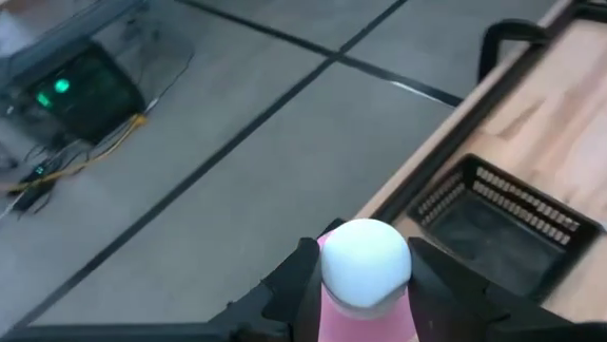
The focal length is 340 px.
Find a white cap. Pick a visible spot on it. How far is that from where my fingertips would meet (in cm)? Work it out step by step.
Where the fingertips would meet: at (367, 252), depth ~ 11.0 cm
White cap: at (366, 257), depth ~ 9.5 cm
Ahead = object depth - fingertip depth = 9.5 - 11.0 = -1.5 cm
Right of the fingertips ~ -0.2 cm
Down from the fingertips ~ -0.1 cm
Distance = sqrt(ahead**2 + right**2 + down**2) = sqrt((-1.5)**2 + (-0.2)**2 + (-0.1)**2) = 1.5 cm
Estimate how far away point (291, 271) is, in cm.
7.8
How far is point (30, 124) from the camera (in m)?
2.32
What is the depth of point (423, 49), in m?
1.91
